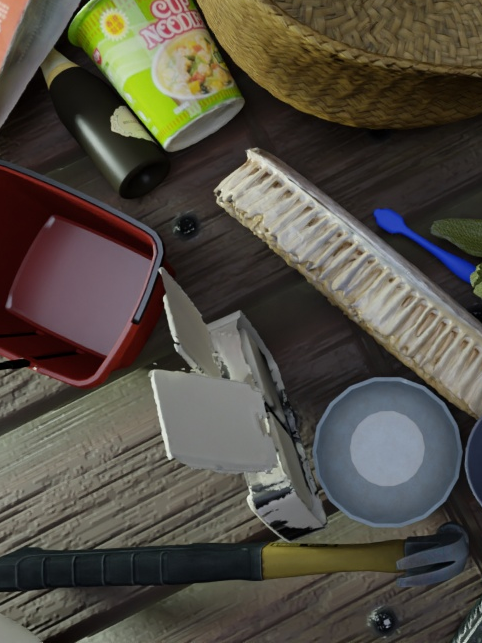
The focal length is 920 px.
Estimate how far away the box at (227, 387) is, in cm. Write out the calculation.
Opposite edges: (162, 269), (322, 528)
Real span ≈ 19.6 cm
Span in pixels = √((322 − 162)² + (528 − 269)²) = 304 px
Distance from the camera = focal length × real span / span in pixels = 920 × 19.6 / 304 = 59.3 cm
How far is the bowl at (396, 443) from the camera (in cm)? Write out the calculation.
Opposite edges: (312, 452), (462, 452)
Real span ≈ 11.0 cm
Span in pixels = 462 − 312 = 150 px
Distance from the camera = focal length × real span / span in pixels = 920 × 11.0 / 150 = 67.5 cm
